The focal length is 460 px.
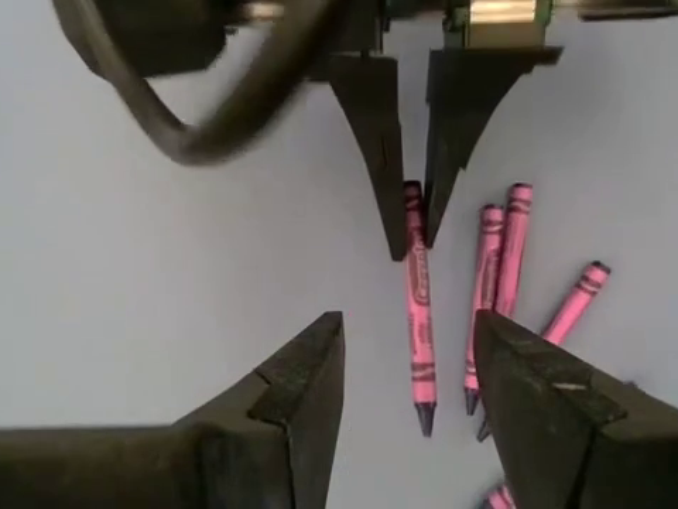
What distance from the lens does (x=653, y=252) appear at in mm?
185

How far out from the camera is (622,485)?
0.052 m

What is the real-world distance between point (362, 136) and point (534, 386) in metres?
0.095

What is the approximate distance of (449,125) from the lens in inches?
5.47

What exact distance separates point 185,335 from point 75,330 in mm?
60

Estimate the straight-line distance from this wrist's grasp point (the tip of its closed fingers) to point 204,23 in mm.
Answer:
92

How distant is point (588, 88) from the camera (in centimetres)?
18.9

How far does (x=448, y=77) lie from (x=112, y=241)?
0.602 ft

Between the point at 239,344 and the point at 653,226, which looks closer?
the point at 653,226

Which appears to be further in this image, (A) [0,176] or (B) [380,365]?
(A) [0,176]

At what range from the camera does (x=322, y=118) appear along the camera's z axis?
21.2 centimetres

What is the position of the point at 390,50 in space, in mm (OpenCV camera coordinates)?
(23, -92, 205)

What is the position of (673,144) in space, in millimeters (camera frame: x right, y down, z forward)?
(141, -46, 183)

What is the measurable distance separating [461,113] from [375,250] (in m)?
0.085

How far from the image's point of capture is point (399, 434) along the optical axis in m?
0.208

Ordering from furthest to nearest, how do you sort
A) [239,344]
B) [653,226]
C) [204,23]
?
[239,344] > [653,226] > [204,23]

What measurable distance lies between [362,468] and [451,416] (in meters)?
0.048

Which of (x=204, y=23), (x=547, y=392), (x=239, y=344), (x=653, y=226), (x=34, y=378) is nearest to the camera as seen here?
(x=547, y=392)

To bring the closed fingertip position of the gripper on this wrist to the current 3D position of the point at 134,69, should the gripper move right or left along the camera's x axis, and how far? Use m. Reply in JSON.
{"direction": "left", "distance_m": 0.068}

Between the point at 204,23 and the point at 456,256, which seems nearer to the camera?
the point at 204,23

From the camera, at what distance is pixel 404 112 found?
0.671ft

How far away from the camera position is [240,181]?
221mm

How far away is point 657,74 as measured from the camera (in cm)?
18.3

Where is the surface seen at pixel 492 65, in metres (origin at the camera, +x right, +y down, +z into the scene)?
(0.042, -0.051, 0.122)

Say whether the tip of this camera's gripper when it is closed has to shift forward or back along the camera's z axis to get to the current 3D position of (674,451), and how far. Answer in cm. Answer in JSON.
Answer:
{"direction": "back", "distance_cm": 6.4}

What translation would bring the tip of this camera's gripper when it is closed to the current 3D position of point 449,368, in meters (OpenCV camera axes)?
(0.031, 0.032, 0.095)
